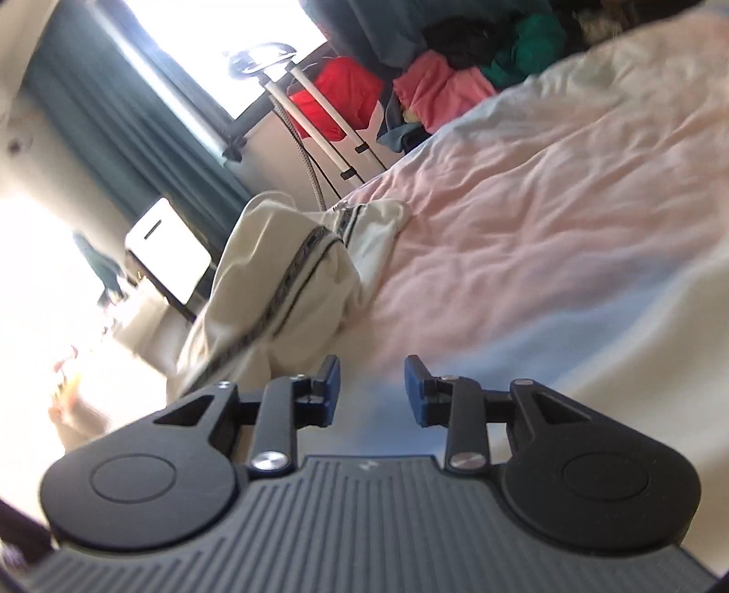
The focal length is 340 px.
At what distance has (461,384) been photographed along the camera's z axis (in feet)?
0.307

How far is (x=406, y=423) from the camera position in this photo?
0.752ft

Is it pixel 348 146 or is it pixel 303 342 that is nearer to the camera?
pixel 303 342

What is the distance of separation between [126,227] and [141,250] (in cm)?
90.8

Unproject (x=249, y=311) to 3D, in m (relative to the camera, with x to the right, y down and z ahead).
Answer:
(-0.136, 0.031, 0.363)

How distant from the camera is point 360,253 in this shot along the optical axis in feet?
1.362

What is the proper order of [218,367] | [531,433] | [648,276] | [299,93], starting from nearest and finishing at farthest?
[531,433]
[648,276]
[218,367]
[299,93]

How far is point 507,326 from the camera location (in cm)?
22.8

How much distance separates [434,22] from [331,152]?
798 millimetres

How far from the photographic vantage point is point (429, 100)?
1051 millimetres

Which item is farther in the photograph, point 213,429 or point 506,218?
point 506,218

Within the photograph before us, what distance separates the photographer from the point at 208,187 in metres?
1.581

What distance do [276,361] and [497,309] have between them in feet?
0.765

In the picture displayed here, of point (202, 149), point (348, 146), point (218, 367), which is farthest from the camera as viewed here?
point (202, 149)

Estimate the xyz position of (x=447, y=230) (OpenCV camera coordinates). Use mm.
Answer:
(79, -55, 341)

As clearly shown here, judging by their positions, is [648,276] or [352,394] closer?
[648,276]

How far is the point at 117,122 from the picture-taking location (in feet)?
4.273

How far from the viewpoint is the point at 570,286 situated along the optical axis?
8.33 inches

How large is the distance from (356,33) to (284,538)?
1.520 metres

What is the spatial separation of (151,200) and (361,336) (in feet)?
6.158

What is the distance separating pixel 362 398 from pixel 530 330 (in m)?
0.144

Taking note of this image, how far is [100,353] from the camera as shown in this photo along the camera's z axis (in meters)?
0.956

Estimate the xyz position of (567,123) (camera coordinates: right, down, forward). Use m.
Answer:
(0.236, -0.192, 0.324)
